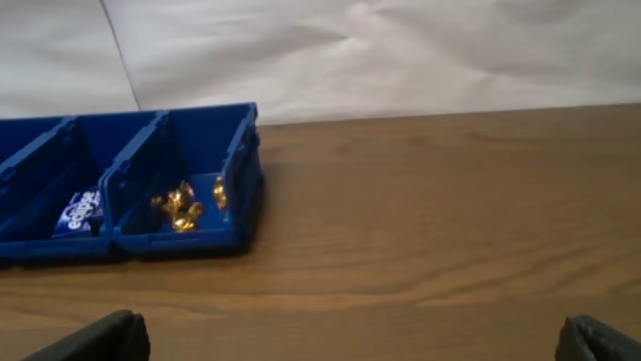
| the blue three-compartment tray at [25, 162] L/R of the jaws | left |
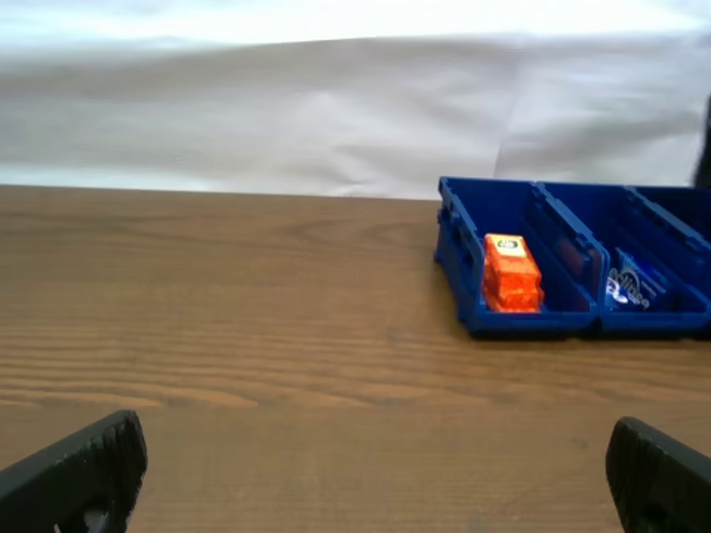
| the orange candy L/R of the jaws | right |
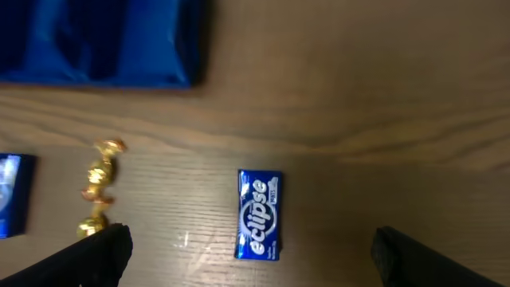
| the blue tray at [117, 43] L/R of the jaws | left |
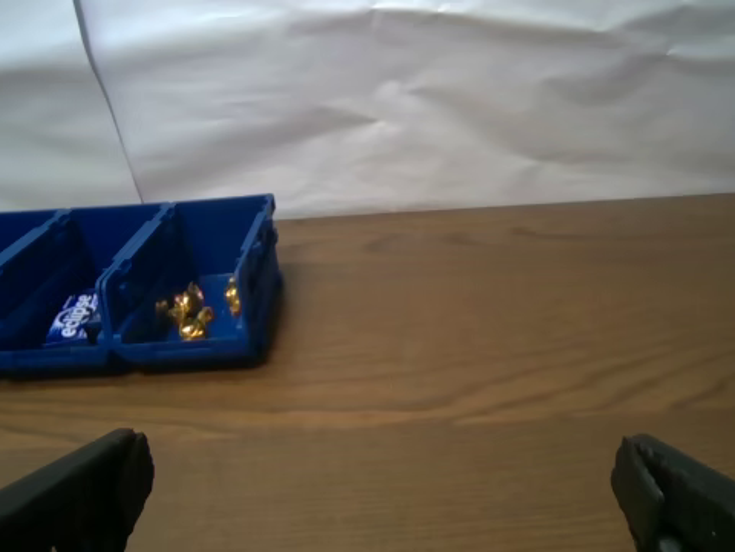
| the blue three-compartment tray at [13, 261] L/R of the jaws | left |
